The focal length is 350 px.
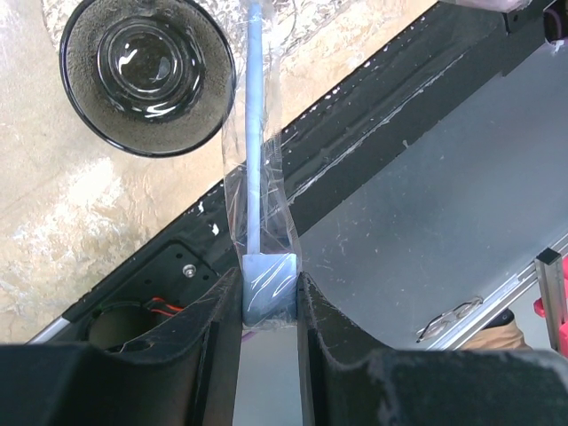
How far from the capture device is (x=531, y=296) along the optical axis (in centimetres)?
83.0

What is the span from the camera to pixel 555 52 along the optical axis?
1.375 feet

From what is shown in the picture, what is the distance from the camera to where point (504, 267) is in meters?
0.61

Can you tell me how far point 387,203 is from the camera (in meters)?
0.42

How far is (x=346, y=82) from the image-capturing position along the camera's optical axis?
13.17 inches

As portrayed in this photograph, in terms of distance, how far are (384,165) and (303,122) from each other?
116mm

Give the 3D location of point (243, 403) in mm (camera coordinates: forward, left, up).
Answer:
(494, 66, -270)

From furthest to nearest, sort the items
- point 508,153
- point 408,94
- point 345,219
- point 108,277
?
point 508,153 → point 345,219 → point 408,94 → point 108,277

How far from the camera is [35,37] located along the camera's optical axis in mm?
232

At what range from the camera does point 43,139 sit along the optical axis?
0.857 ft

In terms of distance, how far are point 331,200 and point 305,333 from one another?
1.026ft

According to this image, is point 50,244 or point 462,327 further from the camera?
point 462,327

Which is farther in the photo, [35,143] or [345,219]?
[345,219]

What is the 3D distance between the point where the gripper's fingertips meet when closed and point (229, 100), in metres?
0.10

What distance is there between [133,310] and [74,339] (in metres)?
0.07

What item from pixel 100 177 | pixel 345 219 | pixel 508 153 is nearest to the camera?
pixel 100 177

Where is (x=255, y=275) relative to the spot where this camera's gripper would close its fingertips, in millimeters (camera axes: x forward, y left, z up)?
(-16, 5, 2)

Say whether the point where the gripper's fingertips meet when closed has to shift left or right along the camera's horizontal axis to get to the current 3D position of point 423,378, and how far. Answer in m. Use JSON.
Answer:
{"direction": "right", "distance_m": 0.020}

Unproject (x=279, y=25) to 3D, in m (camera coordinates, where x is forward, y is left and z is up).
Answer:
(0.290, 0.009, 0.161)

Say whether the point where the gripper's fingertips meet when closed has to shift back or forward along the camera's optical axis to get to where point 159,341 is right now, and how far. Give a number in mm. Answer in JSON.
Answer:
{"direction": "back", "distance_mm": 78}

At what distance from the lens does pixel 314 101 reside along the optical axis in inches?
13.15

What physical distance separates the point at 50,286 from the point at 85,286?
1.12 inches

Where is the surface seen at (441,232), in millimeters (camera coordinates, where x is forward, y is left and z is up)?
(491, -216, -24)

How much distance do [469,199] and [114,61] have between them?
45.4 centimetres

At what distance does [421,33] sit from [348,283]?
11.89 inches

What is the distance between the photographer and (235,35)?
27.5cm

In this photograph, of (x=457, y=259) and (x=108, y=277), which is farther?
(x=457, y=259)
